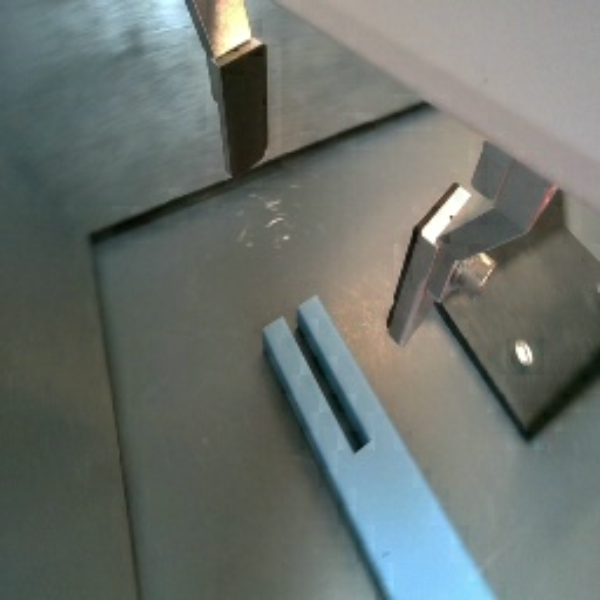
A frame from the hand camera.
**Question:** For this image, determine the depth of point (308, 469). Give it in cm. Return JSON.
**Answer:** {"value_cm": 19.9}

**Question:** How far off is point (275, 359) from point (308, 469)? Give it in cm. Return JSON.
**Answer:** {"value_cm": 4.9}

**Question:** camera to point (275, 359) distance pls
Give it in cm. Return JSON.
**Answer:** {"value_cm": 21.3}

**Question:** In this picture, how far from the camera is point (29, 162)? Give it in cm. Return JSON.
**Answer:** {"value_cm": 25.0}

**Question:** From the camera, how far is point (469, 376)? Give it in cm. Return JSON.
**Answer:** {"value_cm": 22.4}

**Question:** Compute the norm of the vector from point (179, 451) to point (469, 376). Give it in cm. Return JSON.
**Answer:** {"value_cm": 17.5}

